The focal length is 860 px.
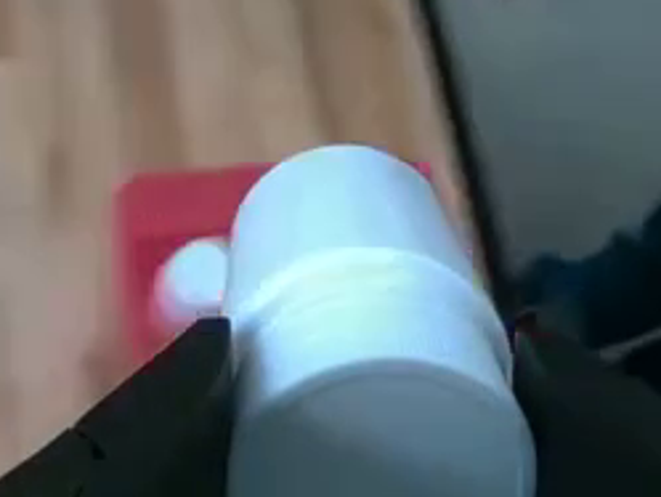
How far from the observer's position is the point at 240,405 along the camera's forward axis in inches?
3.74

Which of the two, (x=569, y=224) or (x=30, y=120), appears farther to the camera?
(x=569, y=224)

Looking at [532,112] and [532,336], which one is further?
[532,112]

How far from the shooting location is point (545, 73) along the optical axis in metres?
1.829

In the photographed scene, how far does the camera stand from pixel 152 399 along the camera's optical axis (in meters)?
0.081

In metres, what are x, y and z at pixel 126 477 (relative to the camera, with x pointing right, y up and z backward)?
(-0.016, -0.018, -0.066)

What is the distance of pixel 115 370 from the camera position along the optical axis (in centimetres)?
47.8

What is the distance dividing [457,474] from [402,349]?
0.054 feet

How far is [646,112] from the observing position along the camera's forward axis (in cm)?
188.1

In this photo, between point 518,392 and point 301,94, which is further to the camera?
point 301,94

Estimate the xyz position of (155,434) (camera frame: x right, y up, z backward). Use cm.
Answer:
(-1.5, -1.6, -7.4)

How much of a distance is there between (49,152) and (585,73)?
5.156ft

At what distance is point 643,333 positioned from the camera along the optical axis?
115.2 centimetres

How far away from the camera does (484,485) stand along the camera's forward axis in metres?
0.097

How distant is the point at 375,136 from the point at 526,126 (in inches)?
48.92

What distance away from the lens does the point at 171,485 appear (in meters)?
0.071

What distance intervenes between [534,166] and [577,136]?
139 millimetres
